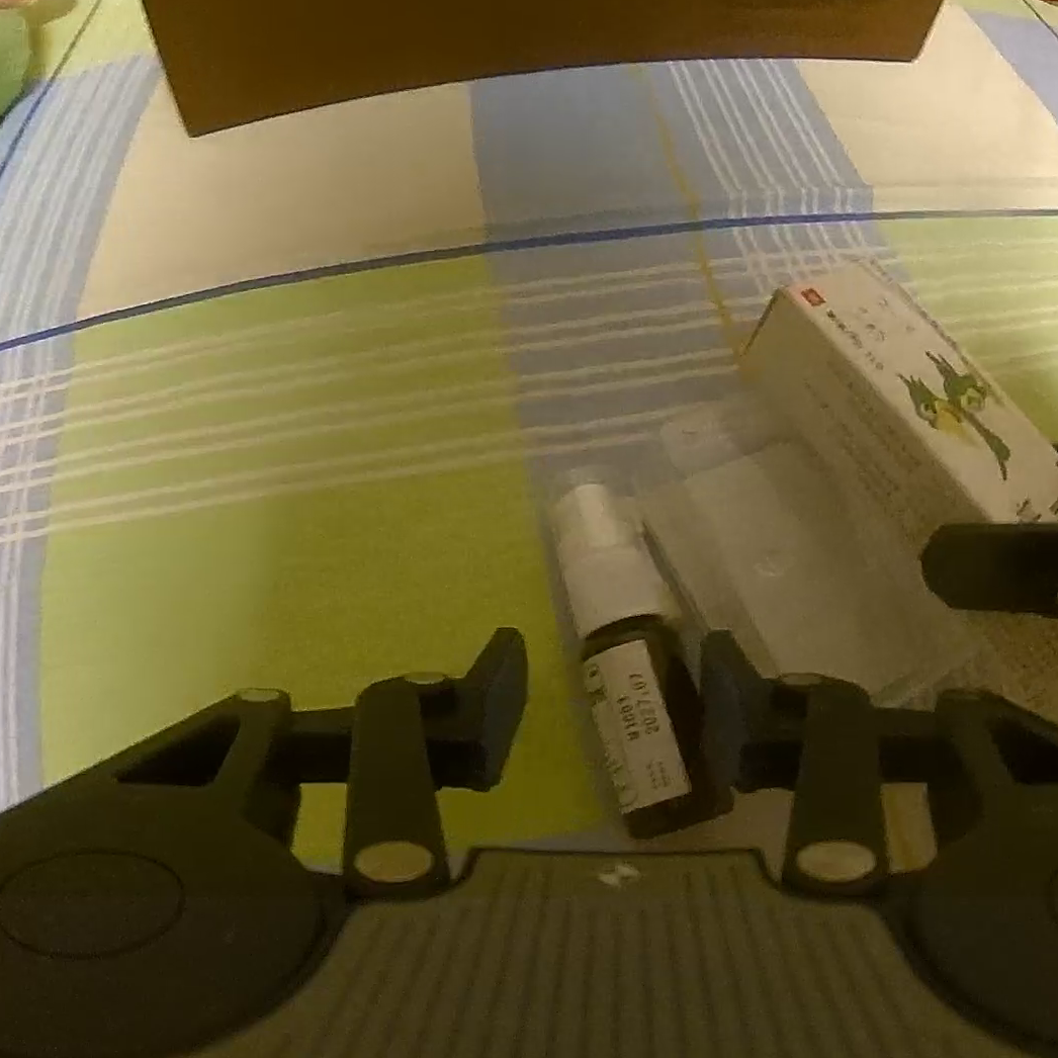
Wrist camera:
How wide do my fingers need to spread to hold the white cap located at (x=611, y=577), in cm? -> 2.1 centimeters.
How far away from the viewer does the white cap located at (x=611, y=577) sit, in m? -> 0.175 meters.
